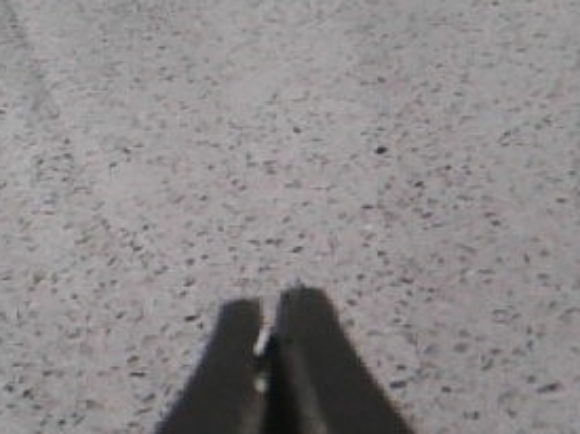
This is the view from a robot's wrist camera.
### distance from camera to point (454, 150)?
roughly 26.9 cm

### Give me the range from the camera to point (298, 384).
roughly 9.4 cm

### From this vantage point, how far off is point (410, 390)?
roughly 20.6 cm

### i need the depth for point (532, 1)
roughly 32.9 cm

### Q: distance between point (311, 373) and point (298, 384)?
roughly 0.2 cm

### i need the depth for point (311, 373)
roughly 9.5 cm

